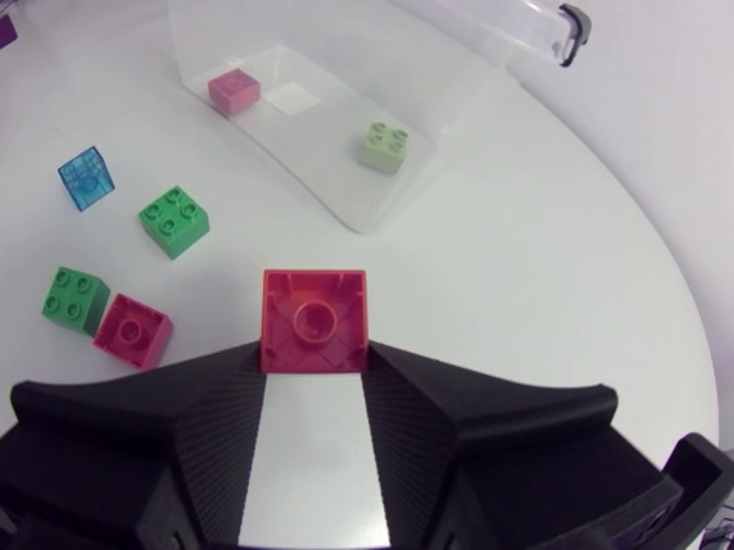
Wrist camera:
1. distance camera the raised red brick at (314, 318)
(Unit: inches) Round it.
around 4in
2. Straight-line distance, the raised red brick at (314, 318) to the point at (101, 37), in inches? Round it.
around 18in
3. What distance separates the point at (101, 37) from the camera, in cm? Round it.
around 26cm
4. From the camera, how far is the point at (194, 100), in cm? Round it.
around 25cm
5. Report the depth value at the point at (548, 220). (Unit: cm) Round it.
around 31cm
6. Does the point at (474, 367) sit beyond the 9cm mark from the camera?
yes
